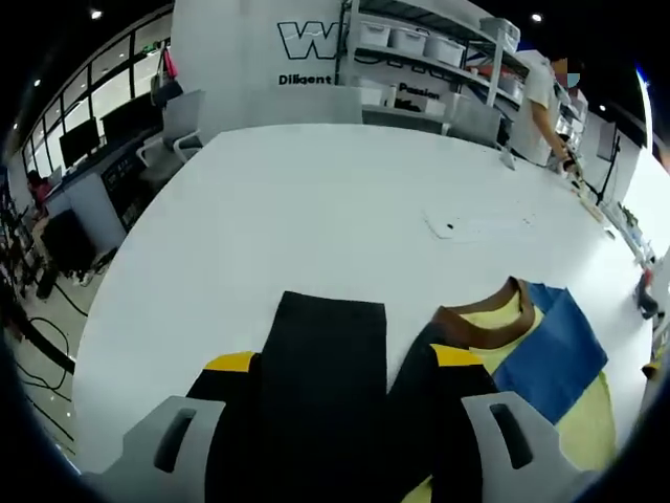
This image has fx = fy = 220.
The depth gap between pixel (x=453, y=293) and the farther pixel (x=296, y=215) is 7 centimetres.
The distance of pixel (x=453, y=293) from pixel (x=296, y=215) is about 20 centimetres.
Of pixel (x=265, y=292) and pixel (x=438, y=161), the one with the larger depth is pixel (x=438, y=161).
